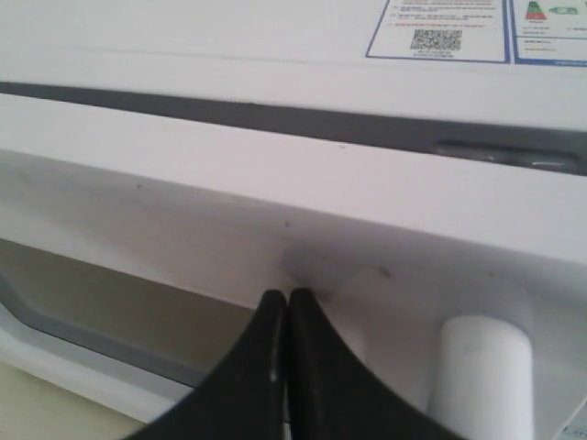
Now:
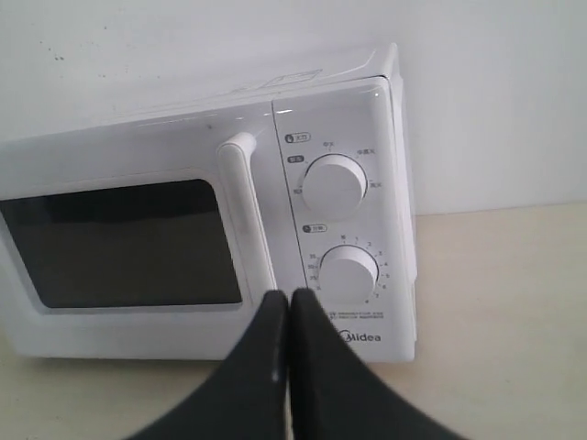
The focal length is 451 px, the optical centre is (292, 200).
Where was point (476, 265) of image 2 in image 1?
out of view
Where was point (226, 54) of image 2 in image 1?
out of view
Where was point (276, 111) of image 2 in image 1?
out of view
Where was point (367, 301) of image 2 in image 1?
out of view
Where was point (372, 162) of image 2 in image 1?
out of view
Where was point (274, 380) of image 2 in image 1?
on the gripper
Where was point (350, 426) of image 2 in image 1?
on the gripper
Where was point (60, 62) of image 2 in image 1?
out of view
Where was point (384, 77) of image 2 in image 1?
out of view
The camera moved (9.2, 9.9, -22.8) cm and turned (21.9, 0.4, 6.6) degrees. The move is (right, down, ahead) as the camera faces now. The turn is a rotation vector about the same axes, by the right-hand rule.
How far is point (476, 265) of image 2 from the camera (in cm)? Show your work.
In image 1: out of view, so can't triangulate
Estimated depth ≈ 53.1 cm
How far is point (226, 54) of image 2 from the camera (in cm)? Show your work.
In image 1: out of view, so can't triangulate
Estimated depth ≈ 61.7 cm
